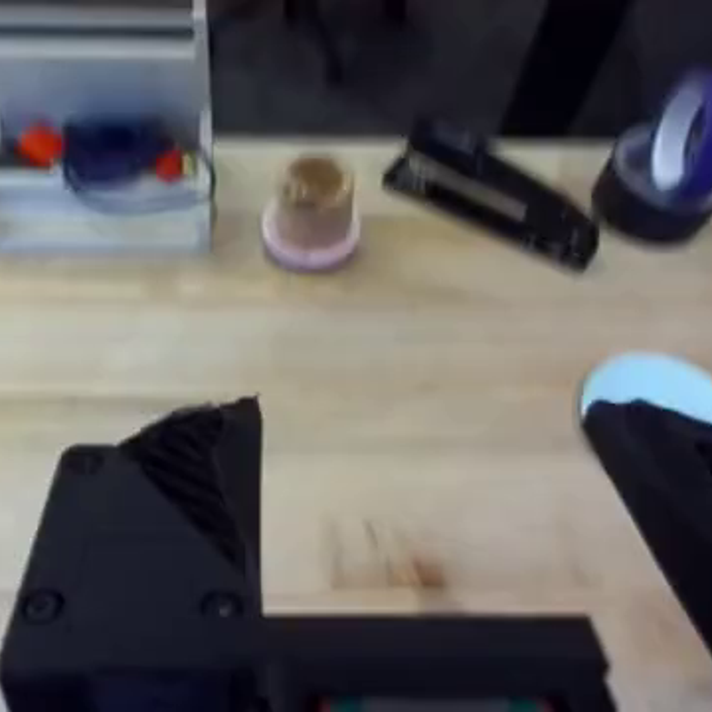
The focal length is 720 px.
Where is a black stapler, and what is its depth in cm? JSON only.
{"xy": [449, 171], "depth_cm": 58.5}
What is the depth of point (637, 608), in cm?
44.4
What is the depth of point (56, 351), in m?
0.534
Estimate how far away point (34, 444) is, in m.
0.493
